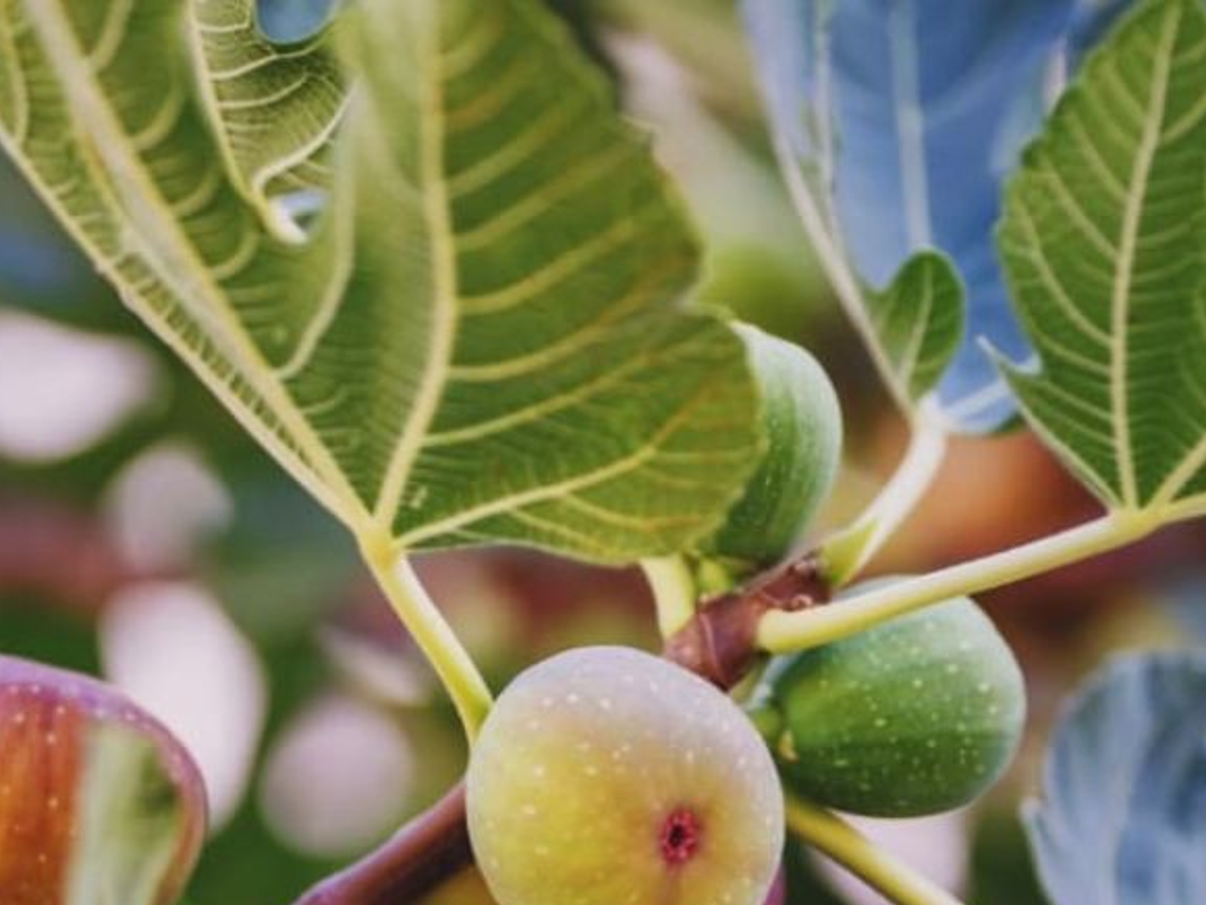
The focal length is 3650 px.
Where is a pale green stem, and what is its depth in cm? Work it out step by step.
Location: (949, 584)
Edges: (758, 642), (1157, 519)
Span in the image = √((1157 - 758)² + (642 - 519)²) = 418 px
True span ≈ 5.4 cm
Distance = focal length × true span / span in the image = 3650 × 5.4 / 418 = 47.2 cm
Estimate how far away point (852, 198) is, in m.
0.562
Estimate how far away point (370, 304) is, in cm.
43.5
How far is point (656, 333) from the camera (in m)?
0.424
